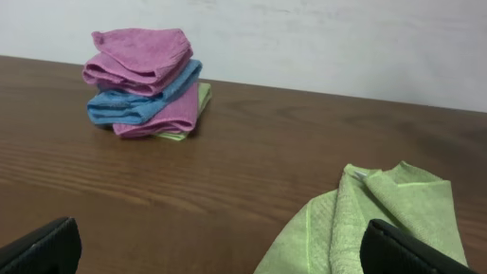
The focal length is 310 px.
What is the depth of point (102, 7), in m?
0.63
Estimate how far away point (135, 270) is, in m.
0.26
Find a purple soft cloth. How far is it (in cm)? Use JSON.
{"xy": [174, 119], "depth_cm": 40.8}
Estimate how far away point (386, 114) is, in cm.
55.3
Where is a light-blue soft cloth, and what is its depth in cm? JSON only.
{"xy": [117, 106], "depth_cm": 40.5}
